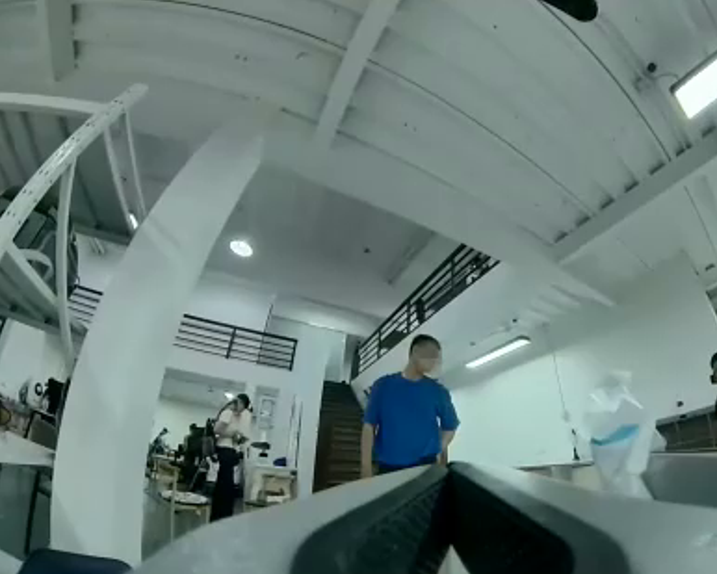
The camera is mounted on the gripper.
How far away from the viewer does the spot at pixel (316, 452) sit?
Maybe 2.46 m.

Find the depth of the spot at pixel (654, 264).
The spot at pixel (654, 264) sits about 1.88 m away.

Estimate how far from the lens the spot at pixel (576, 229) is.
It's roughly 1.84 m from the lens.

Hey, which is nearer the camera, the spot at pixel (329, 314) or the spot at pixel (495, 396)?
The spot at pixel (495, 396).

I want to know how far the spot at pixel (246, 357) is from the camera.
The spot at pixel (246, 357) sits about 6.33 m away.

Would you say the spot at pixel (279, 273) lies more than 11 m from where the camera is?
no

